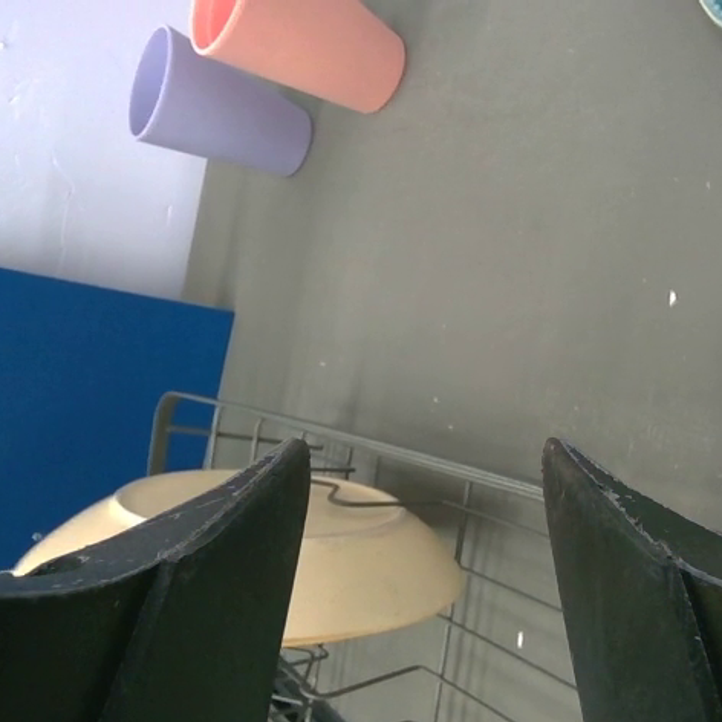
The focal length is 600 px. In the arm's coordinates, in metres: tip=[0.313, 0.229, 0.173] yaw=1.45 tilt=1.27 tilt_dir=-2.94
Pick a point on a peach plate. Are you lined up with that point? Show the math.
Peach plate: at (364, 569)
Spot straight below the gripper: (688, 484)
Error right in the picture ≈ -0.092 m
Error up in the picture ≈ -0.034 m
Picture right, in the arm's axes = (cos(yaw), sin(yaw)) = (cos(1.45), sin(1.45)) = (0.121, 0.993)
Picture up, in the arm's axes = (-sin(yaw), cos(yaw)) = (-0.993, 0.121)
Move = error right * picture right + error up * picture up = -0.092 * (0.121, 0.993) + (-0.034) * (-0.993, 0.121) = (0.023, -0.095) m
New position = tip + move = (0.313, 0.229) + (0.023, -0.095) = (0.336, 0.134) m
Length of the move = sqrt(0.023^2 + (-0.095)^2) = 0.098 m
Lined up (within 0.02 m)? 0.098 >= 0.02, so no
